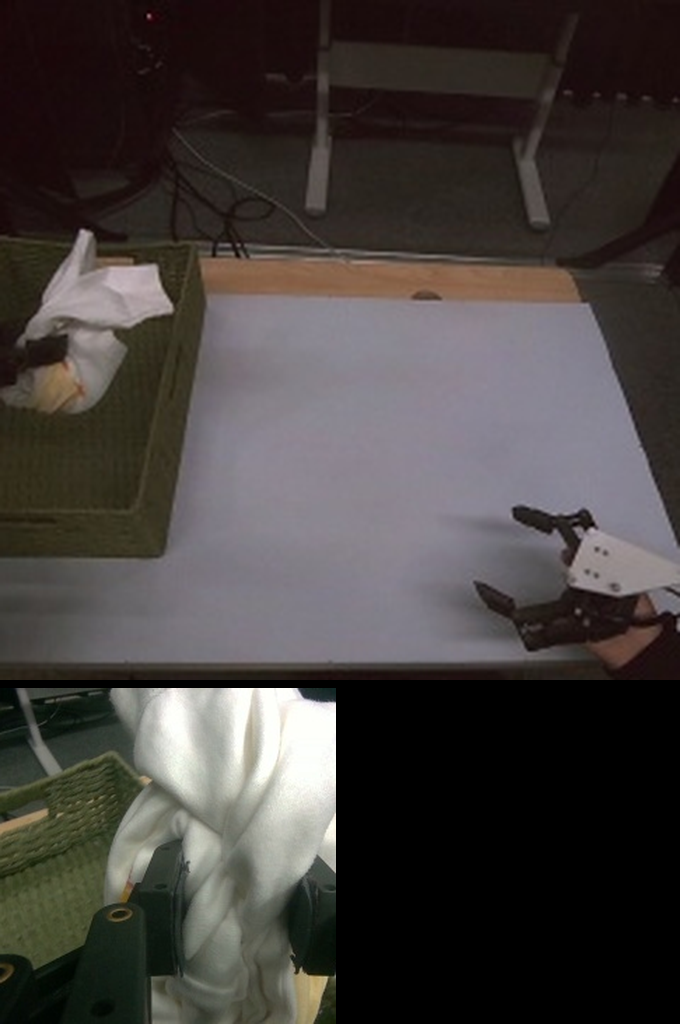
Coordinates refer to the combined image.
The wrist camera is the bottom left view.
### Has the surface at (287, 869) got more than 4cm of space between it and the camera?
Yes

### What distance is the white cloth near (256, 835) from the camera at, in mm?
81mm

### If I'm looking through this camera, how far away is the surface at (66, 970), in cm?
6.9cm

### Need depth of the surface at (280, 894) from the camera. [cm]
8.3cm

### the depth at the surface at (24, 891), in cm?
36.4cm

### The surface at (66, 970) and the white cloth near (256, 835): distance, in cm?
5.7cm

